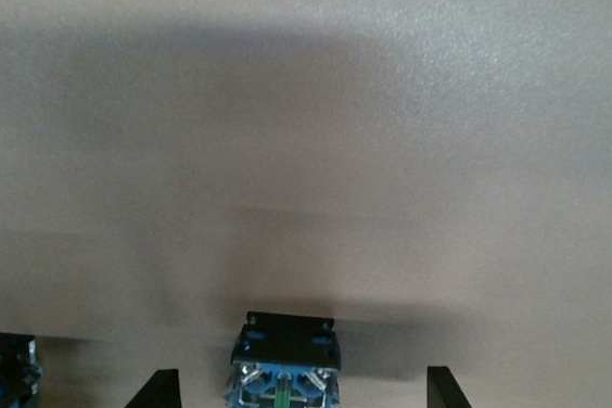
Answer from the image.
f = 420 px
The Euclidean distance from the gripper fingertips to the blue block @ (3, 394) is 10.3 cm.
